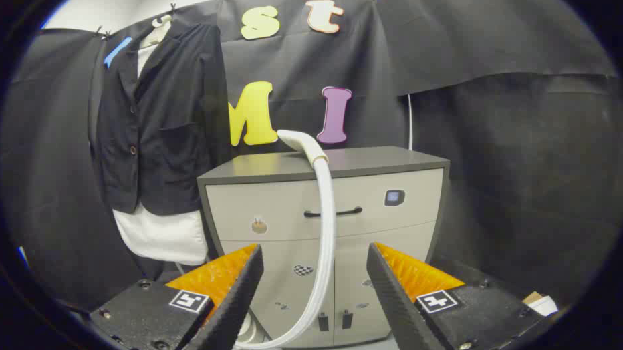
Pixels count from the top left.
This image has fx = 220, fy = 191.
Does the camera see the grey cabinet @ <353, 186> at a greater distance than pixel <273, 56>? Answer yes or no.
no

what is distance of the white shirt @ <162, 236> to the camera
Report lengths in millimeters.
approximately 446 mm

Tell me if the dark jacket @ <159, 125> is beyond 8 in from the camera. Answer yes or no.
yes

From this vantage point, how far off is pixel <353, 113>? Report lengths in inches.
approximately 38.7 in

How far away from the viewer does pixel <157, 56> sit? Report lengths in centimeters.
approximately 39.0 cm

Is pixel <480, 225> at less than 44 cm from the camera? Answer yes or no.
no

